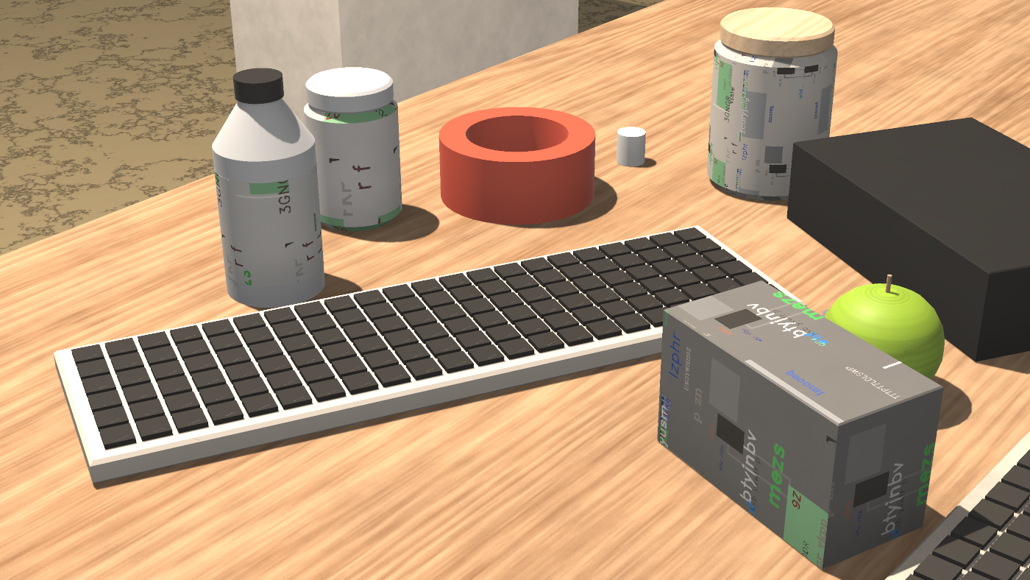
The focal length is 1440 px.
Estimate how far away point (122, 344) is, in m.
0.838
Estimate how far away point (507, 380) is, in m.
0.819
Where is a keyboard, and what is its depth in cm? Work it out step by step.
Position in the image: (382, 349)
Opposite edges: (72, 418), (748, 262)
Size in the image = √((748 − 72)² + (418 − 262)²) = 694 px
Real size ≈ 42.8 cm
Depth = focal length × real size / size in the image = 1440 × 42.8 / 694 = 88.8 cm
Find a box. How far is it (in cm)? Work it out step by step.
Position in the image: (797, 420)
Opposite edges: (661, 348), (925, 503)
Size in the image = √((925 − 661)² + (503 − 348)²) = 306 px
Real size ≈ 15.1 cm
Depth = focal length × real size / size in the image = 1440 × 15.1 / 306 = 71.1 cm
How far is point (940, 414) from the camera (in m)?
0.798
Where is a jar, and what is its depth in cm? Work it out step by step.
Position in the image: (768, 97)
Opposite edges: (711, 98), (831, 108)
Size in the image = √((831 − 711)² + (108 − 98)²) = 120 px
Real size ≈ 8.7 cm
Depth = focal length × real size / size in the image = 1440 × 8.7 / 120 = 104.4 cm
